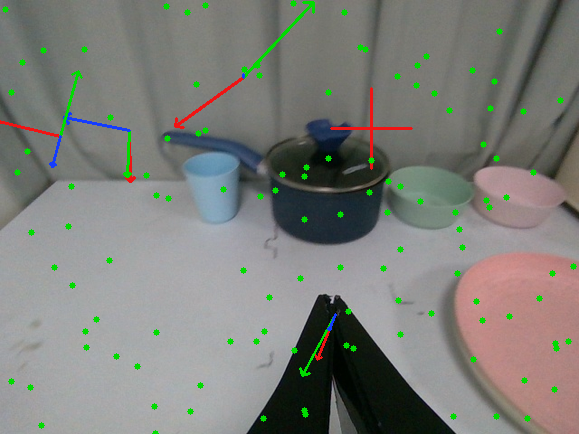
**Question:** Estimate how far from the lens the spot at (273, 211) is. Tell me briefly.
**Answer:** The camera is 519 mm from the spot at (273, 211).

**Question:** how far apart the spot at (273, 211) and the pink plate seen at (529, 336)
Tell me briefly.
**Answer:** Looks like 333 mm.

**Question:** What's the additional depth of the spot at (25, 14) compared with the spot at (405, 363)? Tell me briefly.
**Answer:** 109 mm, approximately.

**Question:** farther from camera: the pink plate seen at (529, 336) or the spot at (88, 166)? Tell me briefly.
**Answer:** The spot at (88, 166) is the more distant one.

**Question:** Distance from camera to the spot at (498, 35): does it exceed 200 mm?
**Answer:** yes

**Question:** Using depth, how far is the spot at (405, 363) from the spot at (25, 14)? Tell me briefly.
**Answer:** Somewhere around 601 mm.

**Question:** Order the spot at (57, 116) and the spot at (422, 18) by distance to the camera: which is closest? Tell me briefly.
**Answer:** Going with the spot at (422, 18).

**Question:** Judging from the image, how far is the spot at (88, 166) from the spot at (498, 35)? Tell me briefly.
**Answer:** The distance is about 646 mm.

